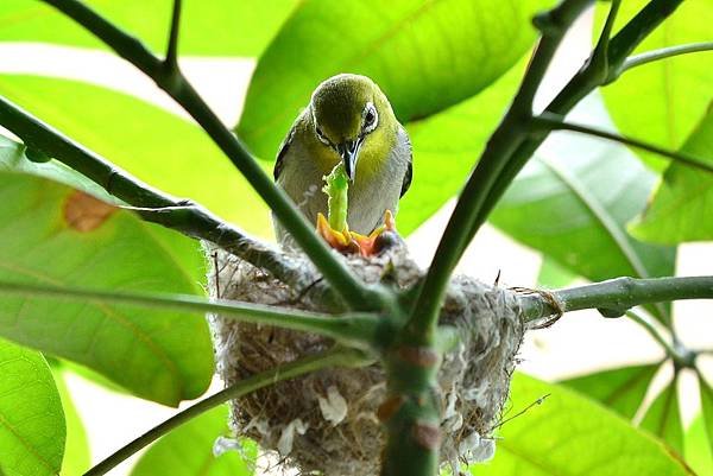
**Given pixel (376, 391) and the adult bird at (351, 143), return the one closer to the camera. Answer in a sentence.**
Of the two, pixel (376, 391) and the adult bird at (351, 143), the one nearest the camera is pixel (376, 391).

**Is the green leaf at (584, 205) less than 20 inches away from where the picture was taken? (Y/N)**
Y

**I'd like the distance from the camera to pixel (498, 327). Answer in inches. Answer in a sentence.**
Seen from the camera, pixel (498, 327) lies at a depth of 8.4 inches.

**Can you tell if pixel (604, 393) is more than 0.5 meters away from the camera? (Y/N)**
N

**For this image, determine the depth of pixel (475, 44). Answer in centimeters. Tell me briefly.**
The range from the camera to pixel (475, 44) is 22.8 centimeters.

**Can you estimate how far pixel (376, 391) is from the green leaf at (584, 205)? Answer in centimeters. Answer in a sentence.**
Taking depth into account, the green leaf at (584, 205) and pixel (376, 391) are 9.8 centimeters apart.

